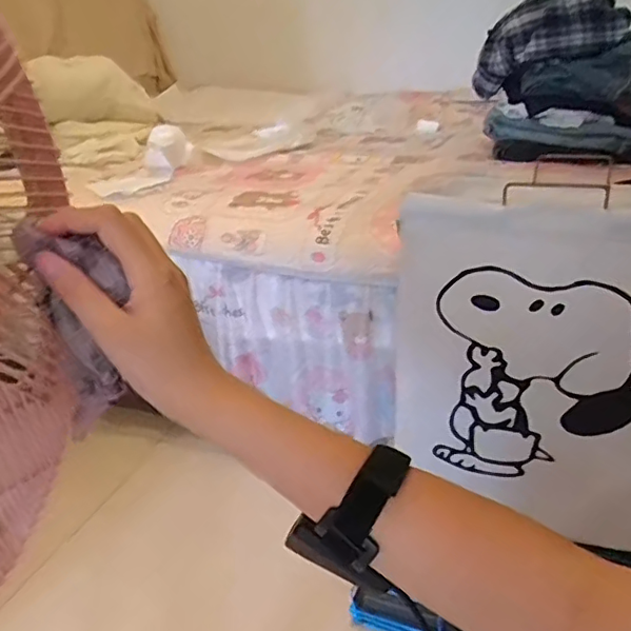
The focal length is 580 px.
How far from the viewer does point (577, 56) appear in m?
1.04

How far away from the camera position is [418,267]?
0.69m

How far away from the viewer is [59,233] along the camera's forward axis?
0.34 meters

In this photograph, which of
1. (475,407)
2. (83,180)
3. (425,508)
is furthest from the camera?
(83,180)

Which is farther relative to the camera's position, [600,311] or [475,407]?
[475,407]

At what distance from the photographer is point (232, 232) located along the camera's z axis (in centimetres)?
102.9

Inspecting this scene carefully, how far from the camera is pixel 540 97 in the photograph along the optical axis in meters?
1.07

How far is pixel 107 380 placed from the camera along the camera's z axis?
0.35 m

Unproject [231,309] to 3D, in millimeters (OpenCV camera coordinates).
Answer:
(-152, -11, 1068)

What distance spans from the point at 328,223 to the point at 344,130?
2.236 feet

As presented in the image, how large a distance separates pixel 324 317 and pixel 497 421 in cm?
36.0

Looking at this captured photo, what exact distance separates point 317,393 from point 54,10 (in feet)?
5.54

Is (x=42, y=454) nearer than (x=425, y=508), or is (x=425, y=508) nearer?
(x=425, y=508)

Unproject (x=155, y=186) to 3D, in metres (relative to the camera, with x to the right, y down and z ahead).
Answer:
(-0.337, -0.270, 1.257)

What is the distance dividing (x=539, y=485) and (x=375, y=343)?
357mm

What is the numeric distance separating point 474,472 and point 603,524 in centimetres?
16.8

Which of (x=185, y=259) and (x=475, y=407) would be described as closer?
(x=475, y=407)

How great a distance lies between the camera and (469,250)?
66.1 centimetres

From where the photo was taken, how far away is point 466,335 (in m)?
0.72

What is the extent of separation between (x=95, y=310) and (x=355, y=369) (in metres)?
0.73

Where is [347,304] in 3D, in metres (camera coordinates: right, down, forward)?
(0.053, -0.017, 0.976)

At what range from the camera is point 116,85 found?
1.70 m

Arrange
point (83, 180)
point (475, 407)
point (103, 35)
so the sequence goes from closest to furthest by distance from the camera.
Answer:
point (475, 407) → point (83, 180) → point (103, 35)
